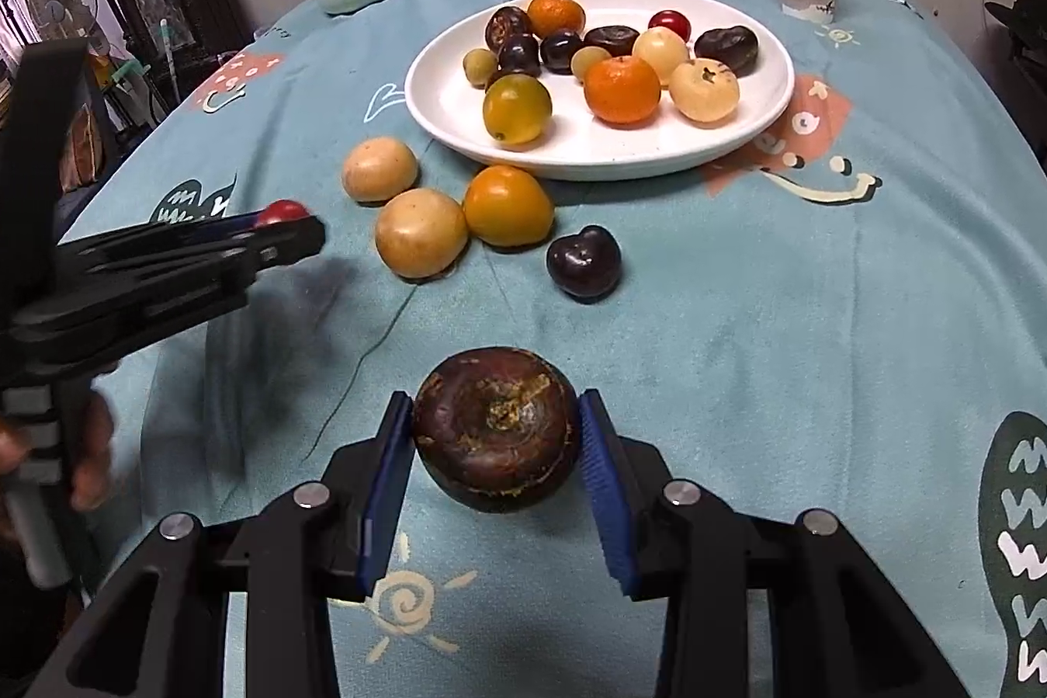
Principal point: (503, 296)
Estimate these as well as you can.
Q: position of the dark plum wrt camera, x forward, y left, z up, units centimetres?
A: 19.5, -3.4, 0.9
